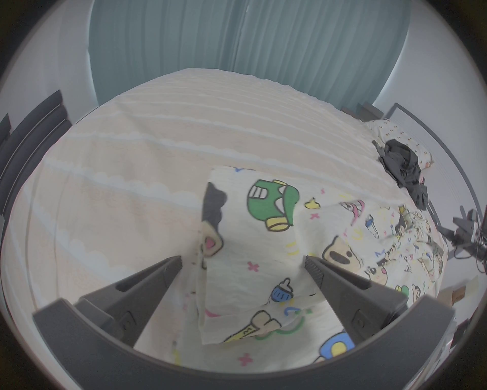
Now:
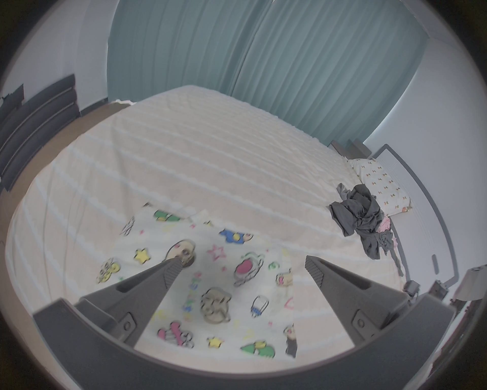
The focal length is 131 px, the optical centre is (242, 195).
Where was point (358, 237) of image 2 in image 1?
[405, 189]
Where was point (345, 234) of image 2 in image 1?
[399, 185]
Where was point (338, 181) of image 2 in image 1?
[370, 139]
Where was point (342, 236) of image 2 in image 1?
[398, 188]
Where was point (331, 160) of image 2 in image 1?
[353, 122]
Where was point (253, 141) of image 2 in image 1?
[284, 101]
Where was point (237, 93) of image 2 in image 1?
[239, 69]
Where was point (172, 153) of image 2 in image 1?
[209, 109]
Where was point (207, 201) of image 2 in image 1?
[284, 151]
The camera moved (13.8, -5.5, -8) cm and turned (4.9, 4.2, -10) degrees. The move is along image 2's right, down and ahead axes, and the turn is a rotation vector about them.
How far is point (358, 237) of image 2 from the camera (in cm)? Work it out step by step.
Same point in image 1: (405, 189)
Lens distortion: too large to triangulate
Depth: about 42.2 cm
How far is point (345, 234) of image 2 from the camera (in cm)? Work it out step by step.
Same point in image 1: (399, 185)
Lens distortion: too large to triangulate
Depth: about 39.0 cm
